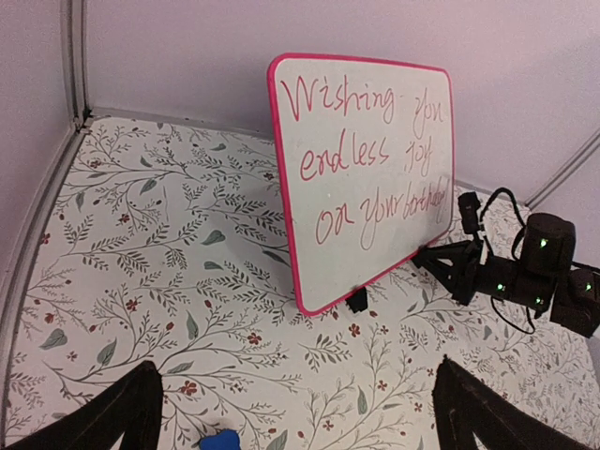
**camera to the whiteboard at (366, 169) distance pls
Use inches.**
Close to 14.0 inches.

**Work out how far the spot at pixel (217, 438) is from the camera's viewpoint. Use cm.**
That's 24.2 centimetres.

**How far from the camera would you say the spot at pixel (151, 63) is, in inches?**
Approximately 16.6 inches.

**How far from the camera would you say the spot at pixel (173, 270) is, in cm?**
About 34.5 centimetres from the camera.

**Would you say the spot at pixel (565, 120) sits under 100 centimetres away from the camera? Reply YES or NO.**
YES

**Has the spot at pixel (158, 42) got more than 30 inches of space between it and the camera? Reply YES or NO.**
NO

